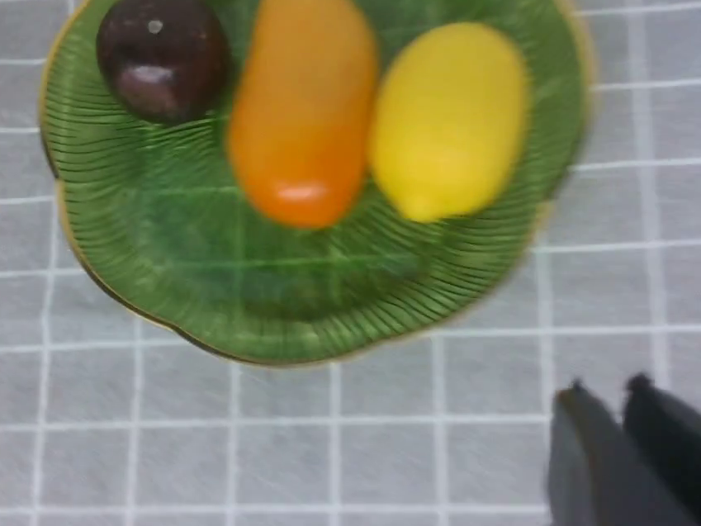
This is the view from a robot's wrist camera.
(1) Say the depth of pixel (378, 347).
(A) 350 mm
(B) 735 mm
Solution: A
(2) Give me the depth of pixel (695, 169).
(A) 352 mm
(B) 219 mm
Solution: A
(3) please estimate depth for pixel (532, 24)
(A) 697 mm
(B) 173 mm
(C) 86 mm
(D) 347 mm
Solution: D
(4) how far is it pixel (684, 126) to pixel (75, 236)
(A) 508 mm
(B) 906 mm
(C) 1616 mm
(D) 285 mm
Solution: D
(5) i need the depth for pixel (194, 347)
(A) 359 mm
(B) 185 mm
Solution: A
